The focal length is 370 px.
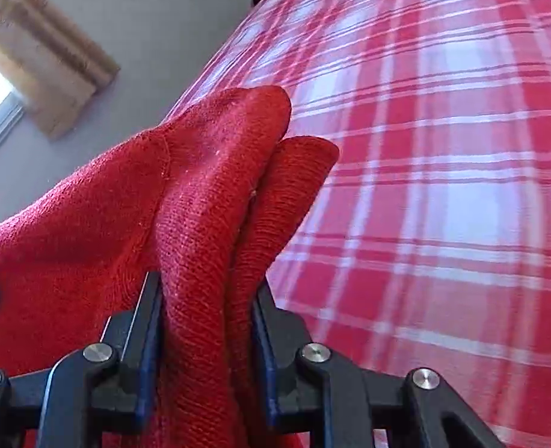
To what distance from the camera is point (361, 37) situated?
1.345 feet

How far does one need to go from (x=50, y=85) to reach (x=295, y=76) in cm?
114.3

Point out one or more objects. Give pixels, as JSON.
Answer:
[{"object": "red knitted garment", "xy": [198, 168]}]

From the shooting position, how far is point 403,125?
0.932 feet

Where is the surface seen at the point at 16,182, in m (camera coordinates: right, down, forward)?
(-1.003, -0.146, 1.181)

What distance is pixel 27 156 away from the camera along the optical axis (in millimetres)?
1205

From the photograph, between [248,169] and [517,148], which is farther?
[517,148]

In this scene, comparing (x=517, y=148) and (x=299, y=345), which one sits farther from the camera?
(x=517, y=148)

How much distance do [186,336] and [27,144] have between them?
1.497 m

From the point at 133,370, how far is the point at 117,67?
1570 millimetres

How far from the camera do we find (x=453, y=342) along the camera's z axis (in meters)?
0.170

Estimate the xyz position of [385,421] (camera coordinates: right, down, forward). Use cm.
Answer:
(2.7, 4.6, 7.5)

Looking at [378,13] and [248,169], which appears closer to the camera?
[248,169]

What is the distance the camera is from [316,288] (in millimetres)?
250

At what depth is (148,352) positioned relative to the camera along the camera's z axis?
3.21 inches

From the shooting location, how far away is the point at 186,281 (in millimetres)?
99

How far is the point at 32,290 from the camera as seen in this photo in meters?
0.147

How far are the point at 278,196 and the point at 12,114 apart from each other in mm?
1526
